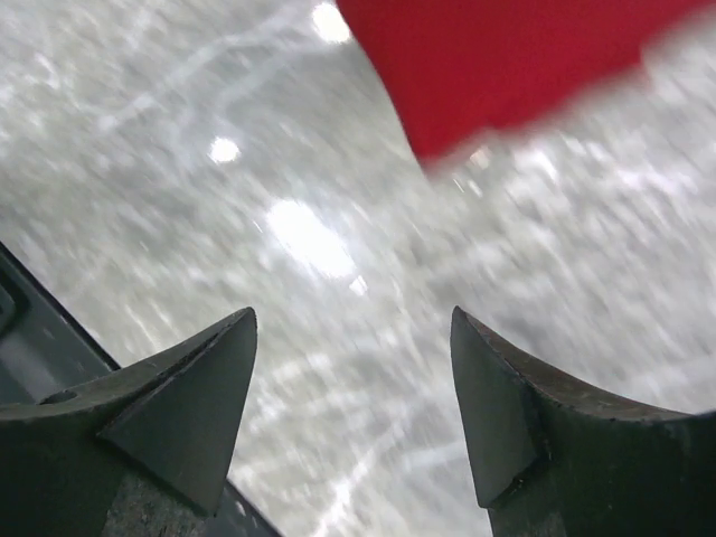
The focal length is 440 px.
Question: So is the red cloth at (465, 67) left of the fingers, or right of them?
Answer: Right, no doubt.

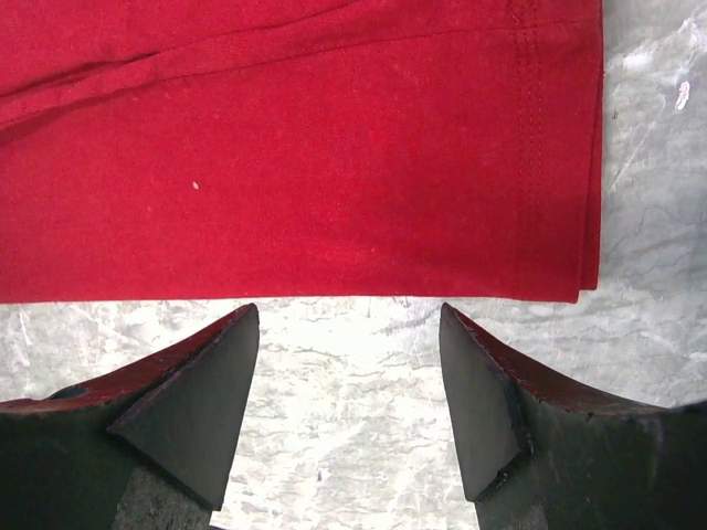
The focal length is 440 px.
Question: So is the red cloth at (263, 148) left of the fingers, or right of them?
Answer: Left, no doubt.

